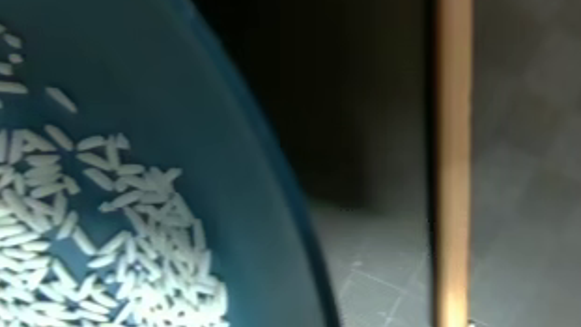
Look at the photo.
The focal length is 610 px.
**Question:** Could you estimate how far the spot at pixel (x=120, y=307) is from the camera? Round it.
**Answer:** 0.13 metres or so.

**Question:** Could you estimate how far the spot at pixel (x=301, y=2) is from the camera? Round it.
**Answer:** 0.12 metres or so.

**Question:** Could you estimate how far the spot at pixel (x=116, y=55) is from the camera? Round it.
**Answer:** 0.11 metres or so.

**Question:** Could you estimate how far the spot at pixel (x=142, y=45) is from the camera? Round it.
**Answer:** 0.11 metres or so.

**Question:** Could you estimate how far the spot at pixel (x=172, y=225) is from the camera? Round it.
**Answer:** 0.12 metres or so.

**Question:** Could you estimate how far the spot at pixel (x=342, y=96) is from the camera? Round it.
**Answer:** 0.12 metres or so.

